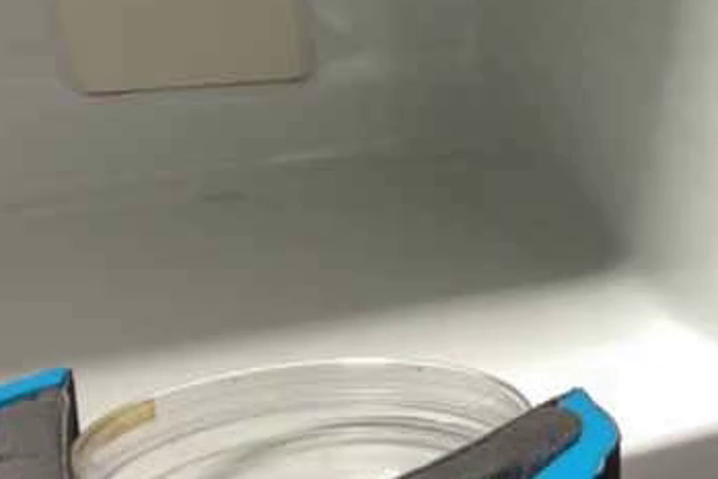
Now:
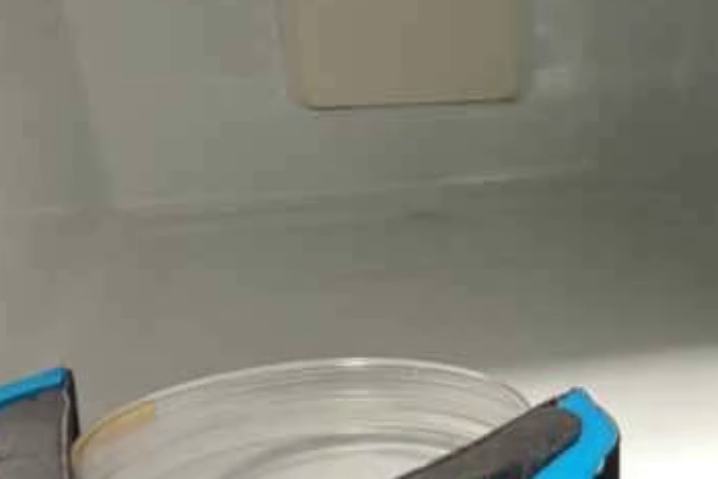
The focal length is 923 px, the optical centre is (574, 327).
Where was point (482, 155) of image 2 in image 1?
[276, 138]
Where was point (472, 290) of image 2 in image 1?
[272, 268]
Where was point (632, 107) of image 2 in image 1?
[419, 81]
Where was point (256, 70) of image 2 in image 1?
[26, 70]
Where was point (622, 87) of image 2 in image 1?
[406, 62]
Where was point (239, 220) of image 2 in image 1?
[29, 223]
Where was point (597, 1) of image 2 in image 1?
out of view
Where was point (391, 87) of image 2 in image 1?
[172, 77]
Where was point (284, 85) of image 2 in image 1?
[59, 82]
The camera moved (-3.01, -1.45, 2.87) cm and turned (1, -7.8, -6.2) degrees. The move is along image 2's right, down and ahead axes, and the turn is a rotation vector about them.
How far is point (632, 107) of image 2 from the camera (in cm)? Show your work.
In image 1: (419, 81)
Lens distortion: small
With the camera's turn undone = (419, 81) rotated by (-1, 7.8, 6.2) degrees = (572, 93)
Parallax in x = 572 − 632 = -60 px
Pixels from centre = 572 − 574 = -2 px
Depth = (focal length × move right − pixels from centre × move ahead) / parallax = (923 × (-3.01) − (-2) × 2.87) / (-60) = (-2778.23 − (-5.74)) / (-60) = -2772.49 / (-60) = 46.2 cm
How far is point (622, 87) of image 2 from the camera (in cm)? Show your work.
In image 1: (406, 62)
Lens distortion: small
With the camera's turn undone = (406, 62) rotated by (-1, 7.8, 6.2) degrees = (562, 73)
Parallax in x = 562 − 622 = -60 px
Pixels from centre = 562 − 574 = -12 px
Depth = (focal length × move right − pixels from centre × move ahead) / parallax = (923 × (-3.01) − (-12) × 2.87) / (-60) = (-2778.23 − (-34.44)) / (-60) = -2743.79 / (-60) = 45.7 cm
